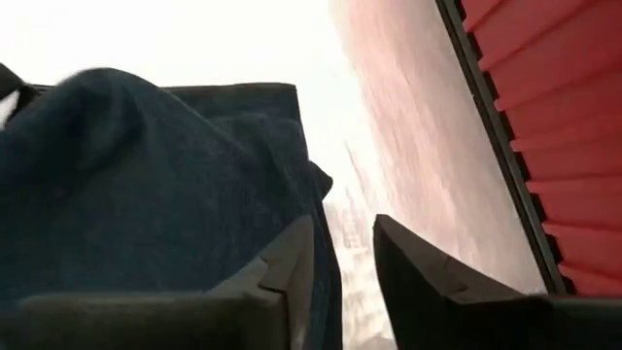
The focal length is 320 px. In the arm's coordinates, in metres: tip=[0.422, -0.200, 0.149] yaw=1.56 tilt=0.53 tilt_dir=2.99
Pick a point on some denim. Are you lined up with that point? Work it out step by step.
Denim: at (146, 185)
Spot straight below the gripper: (312, 229)
Offset right in the image ≈ -0.115 m
Offset up in the image ≈ 0.030 m
Image right, in the arm's axes = (cos(yaw), sin(yaw)) = (cos(1.56), sin(1.56)) = (0.011, 1.000)
Image up, in the arm's axes = (-sin(yaw), cos(yaw)) = (-1.000, 0.011)
Move = offset right × image right + offset up × image up = -0.115 × (0.011, 1.000) + 0.030 × (-1.000, 0.011) = (-0.031, -0.115) m
New position = tip + move = (0.422, -0.200) + (-0.031, -0.115) = (0.391, -0.315) m
Distance to move = √((-0.031)² + (-0.115)²) = 0.119 m
Lined up (within 0.02 m)? 0.119 ≥ 0.02, so no
